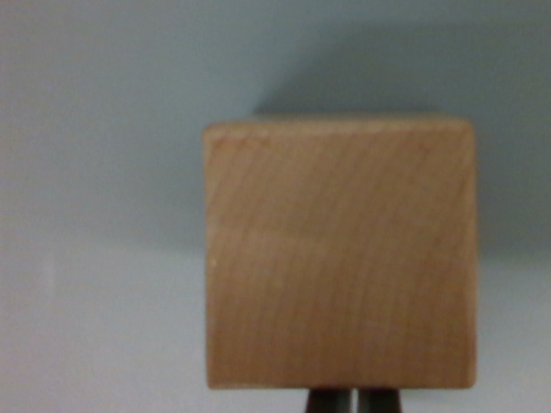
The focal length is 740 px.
check: width of the cube < 0.7 in? -> nope
I want to know how far the cube is from the camera. Answer in inches. -> 5 in
